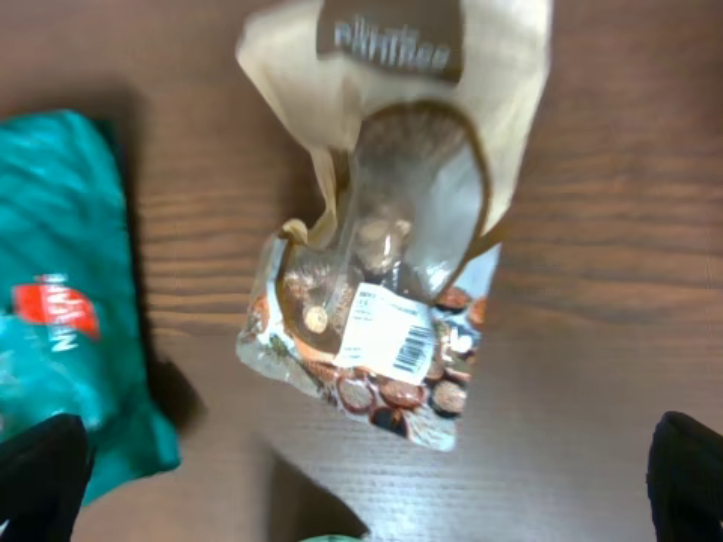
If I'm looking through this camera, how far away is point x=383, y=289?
That's 221 mm.
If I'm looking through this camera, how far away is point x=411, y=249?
That's 227 mm.
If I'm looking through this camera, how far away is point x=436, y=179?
That's 236 mm.
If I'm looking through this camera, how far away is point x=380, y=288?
That's 221 mm.
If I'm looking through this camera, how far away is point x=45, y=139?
That's 223 mm.
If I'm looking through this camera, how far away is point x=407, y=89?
That's 219 mm.
